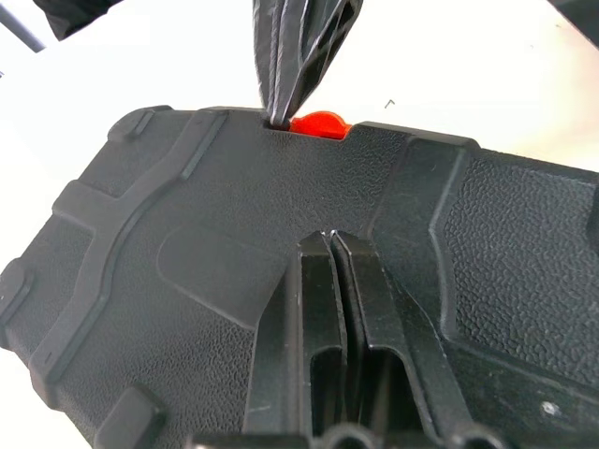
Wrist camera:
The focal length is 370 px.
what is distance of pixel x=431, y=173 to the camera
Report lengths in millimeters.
109 mm
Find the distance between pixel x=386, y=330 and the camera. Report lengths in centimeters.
6.2 cm
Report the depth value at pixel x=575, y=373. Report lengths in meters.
0.079 m
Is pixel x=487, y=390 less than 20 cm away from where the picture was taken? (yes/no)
Yes
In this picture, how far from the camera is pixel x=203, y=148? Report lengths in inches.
5.7 in
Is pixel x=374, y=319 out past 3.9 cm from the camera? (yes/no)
Yes
